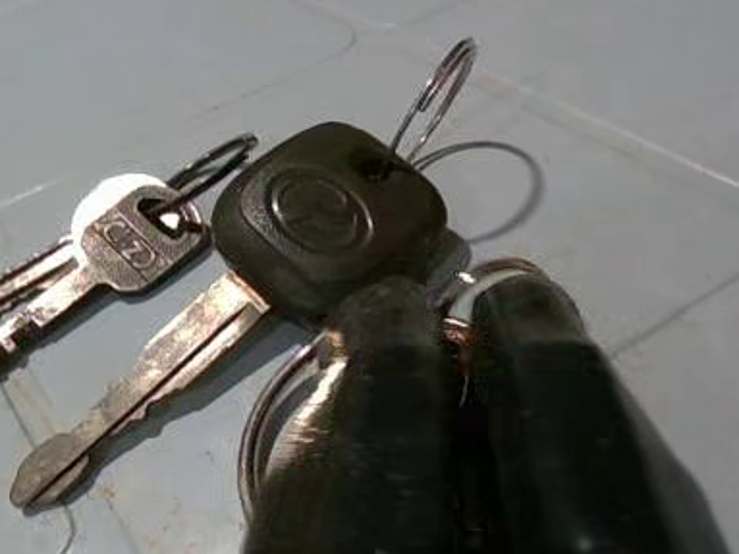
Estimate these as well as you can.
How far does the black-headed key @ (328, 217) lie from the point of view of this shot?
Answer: ~11.8 cm
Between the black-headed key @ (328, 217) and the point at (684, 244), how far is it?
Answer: ~5.6 cm
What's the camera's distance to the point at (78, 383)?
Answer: ~12.8 cm
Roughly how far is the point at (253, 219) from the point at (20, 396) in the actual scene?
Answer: ~4.9 cm
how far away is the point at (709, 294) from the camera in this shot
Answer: ~11.4 cm
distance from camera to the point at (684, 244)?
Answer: ~12.2 cm
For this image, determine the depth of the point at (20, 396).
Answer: ~12.9 cm
